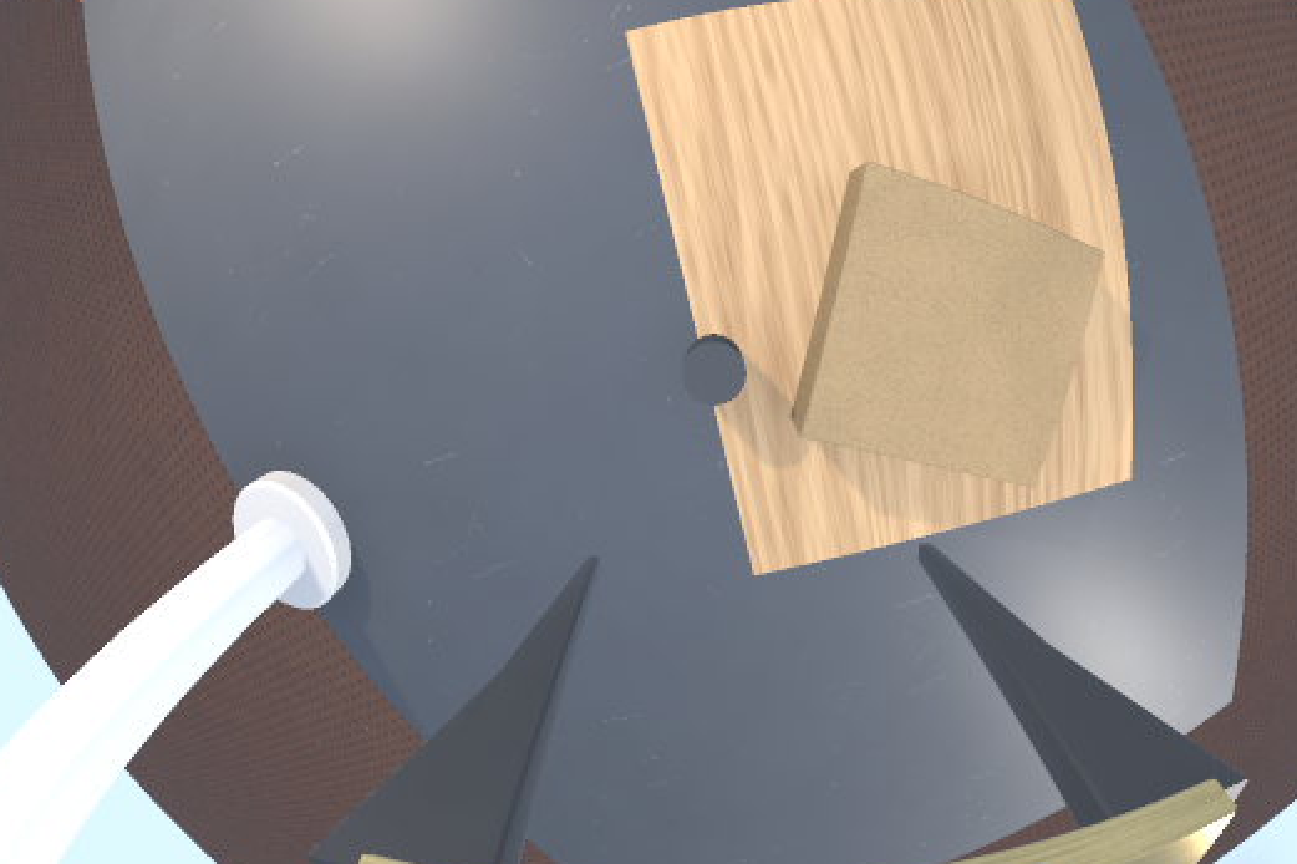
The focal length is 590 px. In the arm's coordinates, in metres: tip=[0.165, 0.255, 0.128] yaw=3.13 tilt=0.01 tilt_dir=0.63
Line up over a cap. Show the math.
Cap: at (713, 369)
Where the gripper would land: (733, 385)
Offset right in the image ≈ -0.009 m
Offset up in the image ≈ 0.013 m
Image right, in the arm's axes = (cos(yaw), sin(yaw)) = (cos(3.13), sin(3.13)) = (-1.000, 0.012)
Image up, in the arm's axes = (-sin(yaw), cos(yaw)) = (-0.012, -1.000)
Move = offset right × image right + offset up × image up = -0.009 × (-1.000, 0.012) + 0.013 × (-0.012, -1.000) = (0.009, -0.013) m
Target = tip + move = (0.165, 0.255) + (0.009, -0.013) = (0.174, 0.242) m
Distance to move = √(0.009² + (-0.013)²) = 0.016 m
Lined up before moving (within 0.02 m)? 0.016 < 0.02, so yes
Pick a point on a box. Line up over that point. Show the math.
Box: at (944, 329)
Where the gripper would land: (733, 385)
Offset right in the image ≈ 0.093 m
Offset up in the image ≈ 0.032 m
Image right, in the arm's axes = (cos(yaw), sin(yaw)) = (cos(3.13), sin(3.13)) = (-1.000, 0.012)
Image up, in the arm's axes = (-sin(yaw), cos(yaw)) = (-0.012, -1.000)
Move = offset right × image right + offset up × image up = 0.093 × (-1.000, 0.012) + 0.032 × (-0.012, -1.000) = (-0.093, -0.031) m
Target = tip + move = (0.165, 0.255) + (-0.093, -0.031) = (0.072, 0.224) m
Distance to move = √((-0.093)² + (-0.031)²) = 0.098 m
Lined up before moving (within 0.02 m)? 0.098 ≥ 0.02, so no
